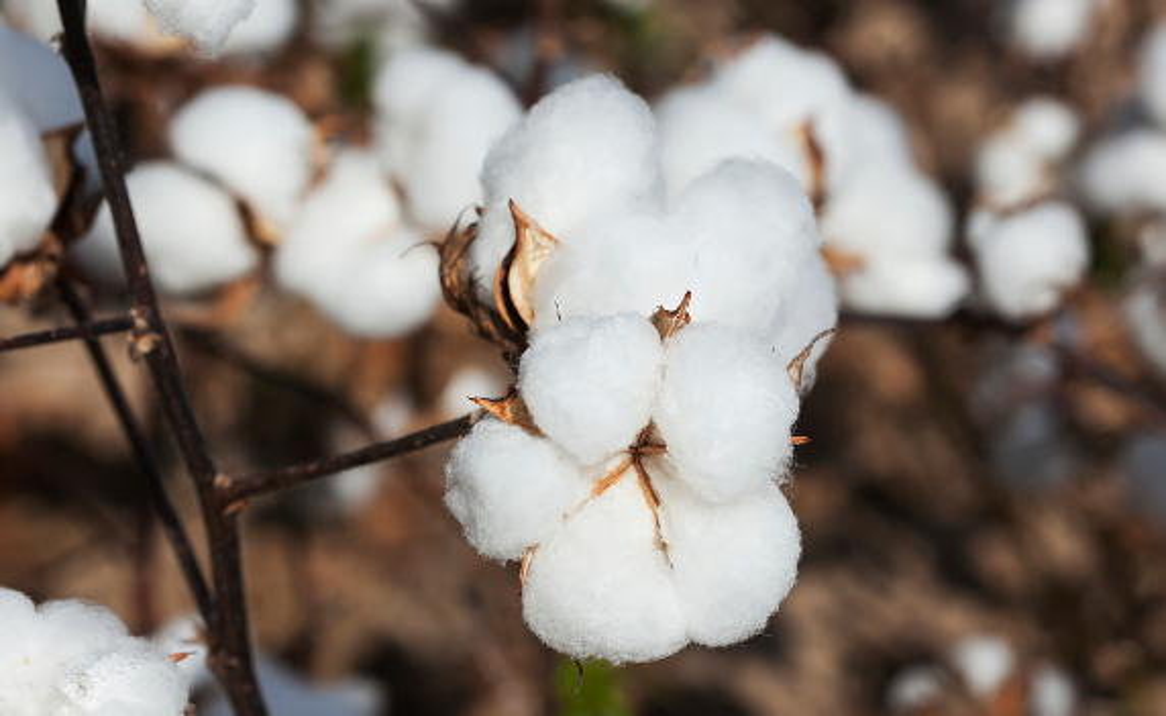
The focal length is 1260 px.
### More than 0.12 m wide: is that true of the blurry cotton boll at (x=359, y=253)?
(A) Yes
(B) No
B

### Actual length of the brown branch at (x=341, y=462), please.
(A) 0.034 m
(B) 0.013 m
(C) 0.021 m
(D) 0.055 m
D

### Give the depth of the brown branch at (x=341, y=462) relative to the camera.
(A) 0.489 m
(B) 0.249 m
B

